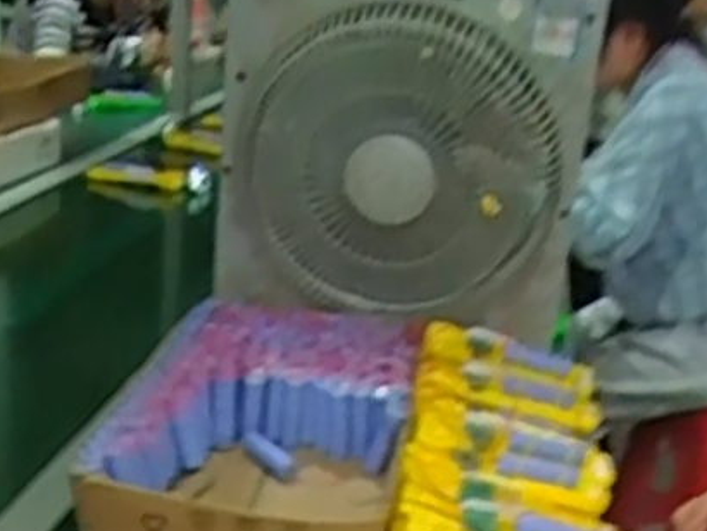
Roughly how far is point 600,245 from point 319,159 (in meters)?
0.829

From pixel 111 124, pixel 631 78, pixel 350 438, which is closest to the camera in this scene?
pixel 350 438

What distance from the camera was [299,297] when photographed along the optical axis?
115.8cm

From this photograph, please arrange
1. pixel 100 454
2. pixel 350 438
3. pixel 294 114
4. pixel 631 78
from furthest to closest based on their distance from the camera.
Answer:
pixel 631 78
pixel 294 114
pixel 350 438
pixel 100 454

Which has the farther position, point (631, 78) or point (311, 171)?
point (631, 78)

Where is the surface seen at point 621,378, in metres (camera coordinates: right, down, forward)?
(0.461, 0.194, 1.990)

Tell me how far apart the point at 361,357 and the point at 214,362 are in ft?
0.457

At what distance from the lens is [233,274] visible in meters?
1.203

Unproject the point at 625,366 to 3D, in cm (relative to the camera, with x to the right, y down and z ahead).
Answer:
(48.7, 18.1, 207.9)

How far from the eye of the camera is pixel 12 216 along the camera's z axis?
6.598ft

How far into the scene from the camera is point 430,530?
2.623 feet

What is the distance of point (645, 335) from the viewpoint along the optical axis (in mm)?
1959

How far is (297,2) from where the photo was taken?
1071 mm

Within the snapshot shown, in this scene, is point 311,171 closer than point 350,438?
No

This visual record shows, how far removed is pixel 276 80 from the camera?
1097mm

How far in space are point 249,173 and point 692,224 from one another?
99.5 centimetres

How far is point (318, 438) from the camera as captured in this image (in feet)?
3.273

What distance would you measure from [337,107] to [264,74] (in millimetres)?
84

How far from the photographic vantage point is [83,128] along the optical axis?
252.8cm

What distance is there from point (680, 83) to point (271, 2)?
884 millimetres

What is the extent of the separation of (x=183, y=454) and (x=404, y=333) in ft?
0.807

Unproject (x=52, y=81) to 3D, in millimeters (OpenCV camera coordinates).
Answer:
(-490, -299, 1884)

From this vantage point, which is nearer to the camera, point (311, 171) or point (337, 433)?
point (337, 433)
